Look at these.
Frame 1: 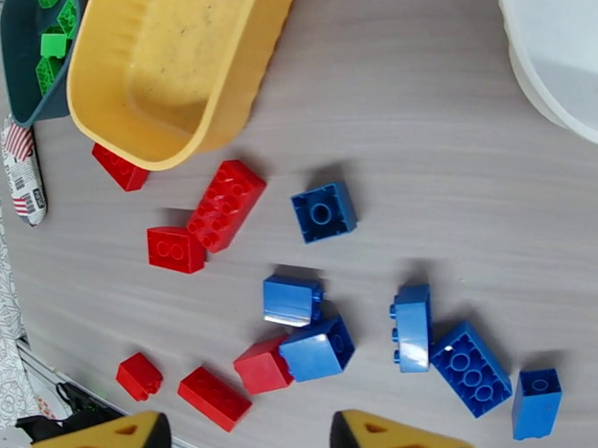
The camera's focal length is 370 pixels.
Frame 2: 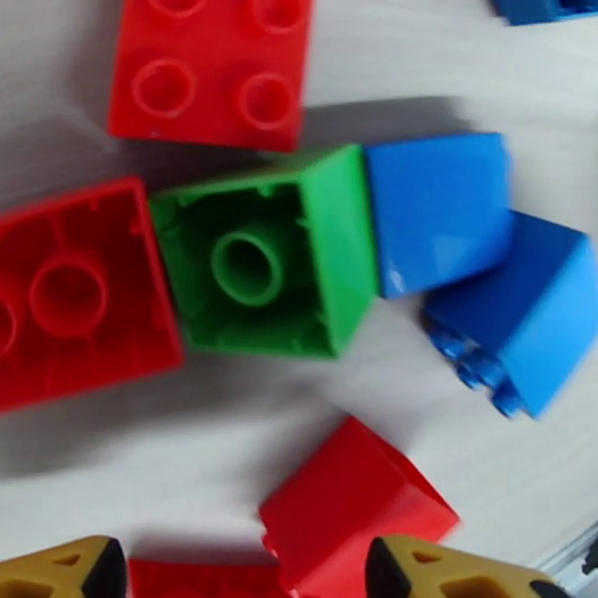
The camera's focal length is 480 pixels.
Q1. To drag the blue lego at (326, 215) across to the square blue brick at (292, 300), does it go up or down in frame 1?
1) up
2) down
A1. 2

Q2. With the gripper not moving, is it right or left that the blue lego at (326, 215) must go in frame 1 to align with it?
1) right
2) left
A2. 2

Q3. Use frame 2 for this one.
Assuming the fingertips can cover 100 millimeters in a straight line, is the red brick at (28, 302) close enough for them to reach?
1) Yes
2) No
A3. 1

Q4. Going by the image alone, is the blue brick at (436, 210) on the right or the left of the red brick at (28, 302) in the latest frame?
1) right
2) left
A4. 1

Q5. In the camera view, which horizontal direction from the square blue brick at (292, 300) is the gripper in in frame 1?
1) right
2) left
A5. 2

